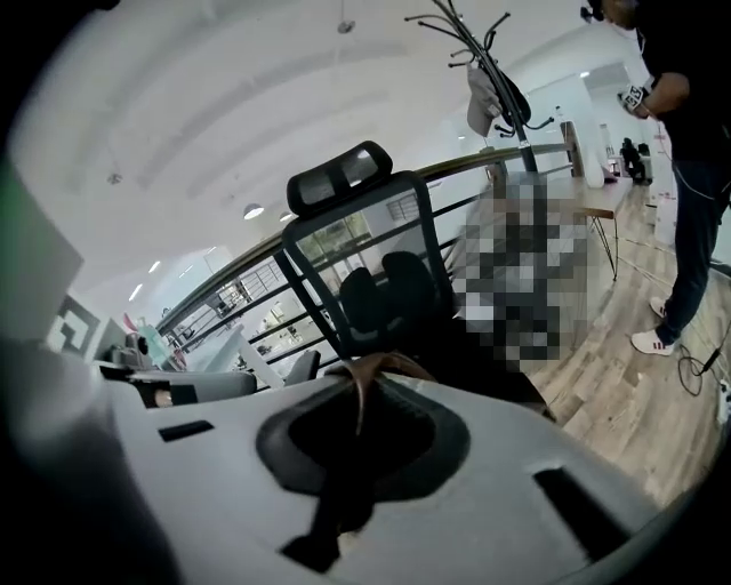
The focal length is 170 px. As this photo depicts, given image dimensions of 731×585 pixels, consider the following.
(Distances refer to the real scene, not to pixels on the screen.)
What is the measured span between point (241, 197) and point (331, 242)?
4.806m

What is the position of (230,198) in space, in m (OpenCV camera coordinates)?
(-3.421, -2.271, 3.381)

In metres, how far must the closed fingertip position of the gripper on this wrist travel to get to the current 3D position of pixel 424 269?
0.501

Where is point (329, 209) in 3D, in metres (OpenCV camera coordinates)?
(-0.120, -0.260, 0.533)

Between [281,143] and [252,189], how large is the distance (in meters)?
1.382

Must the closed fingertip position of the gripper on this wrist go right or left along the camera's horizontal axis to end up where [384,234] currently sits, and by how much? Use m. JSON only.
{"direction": "right", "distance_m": 0.066}

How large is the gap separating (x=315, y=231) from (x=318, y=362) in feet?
1.333

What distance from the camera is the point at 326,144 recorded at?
10.935ft

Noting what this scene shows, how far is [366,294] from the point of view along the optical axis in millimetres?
573

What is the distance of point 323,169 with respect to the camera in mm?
512

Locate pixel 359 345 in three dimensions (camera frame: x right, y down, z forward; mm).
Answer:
(-25, 208, 605)

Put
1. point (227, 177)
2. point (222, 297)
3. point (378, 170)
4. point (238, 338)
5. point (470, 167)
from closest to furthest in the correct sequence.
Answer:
point (378, 170) < point (238, 338) < point (470, 167) < point (227, 177) < point (222, 297)

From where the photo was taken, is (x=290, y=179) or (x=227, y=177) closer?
(x=290, y=179)

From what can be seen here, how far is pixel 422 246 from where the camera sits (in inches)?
21.19

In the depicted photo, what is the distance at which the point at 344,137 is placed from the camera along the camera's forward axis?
10.867 ft

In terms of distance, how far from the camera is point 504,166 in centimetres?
75.0

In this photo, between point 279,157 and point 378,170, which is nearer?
point 378,170

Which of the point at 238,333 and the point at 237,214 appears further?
the point at 237,214

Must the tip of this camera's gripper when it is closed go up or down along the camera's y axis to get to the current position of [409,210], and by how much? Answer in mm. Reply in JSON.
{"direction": "up", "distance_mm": 303}

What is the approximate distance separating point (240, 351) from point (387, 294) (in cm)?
70.0

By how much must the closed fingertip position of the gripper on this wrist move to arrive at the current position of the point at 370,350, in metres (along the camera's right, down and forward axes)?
(0.024, 0.175, 0.506)

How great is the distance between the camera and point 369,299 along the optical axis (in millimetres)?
575

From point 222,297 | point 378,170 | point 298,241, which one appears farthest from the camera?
point 222,297

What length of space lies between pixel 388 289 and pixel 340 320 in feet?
0.642

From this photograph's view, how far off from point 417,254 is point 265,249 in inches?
25.07

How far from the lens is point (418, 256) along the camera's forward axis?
0.545m

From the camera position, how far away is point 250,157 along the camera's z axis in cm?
276.3
